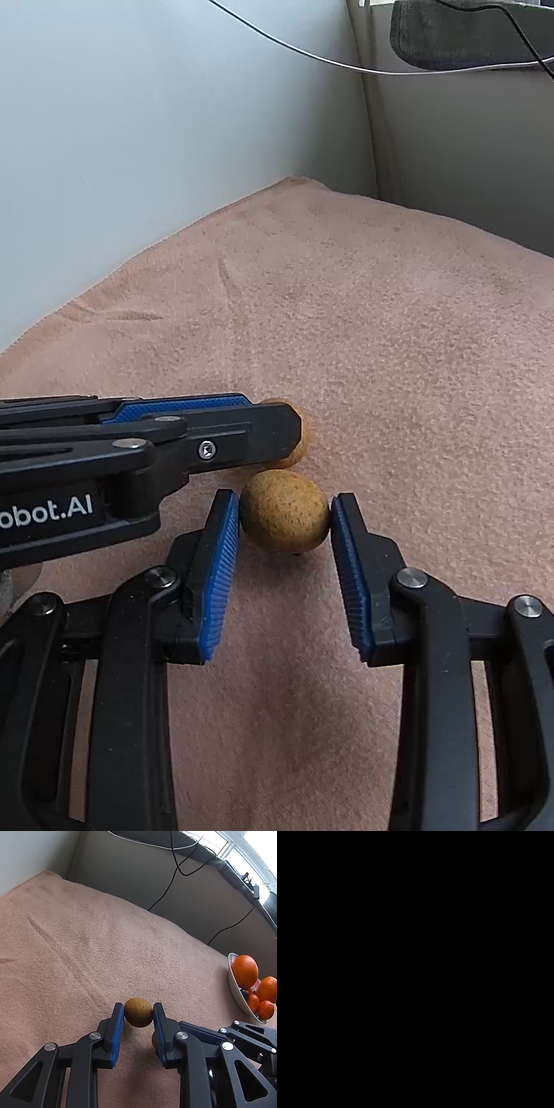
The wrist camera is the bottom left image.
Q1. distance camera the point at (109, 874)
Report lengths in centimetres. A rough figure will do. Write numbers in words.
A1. thirty-four centimetres

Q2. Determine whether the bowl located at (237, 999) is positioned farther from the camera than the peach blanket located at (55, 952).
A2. yep

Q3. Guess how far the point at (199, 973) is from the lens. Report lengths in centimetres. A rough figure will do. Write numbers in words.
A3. twenty-four centimetres

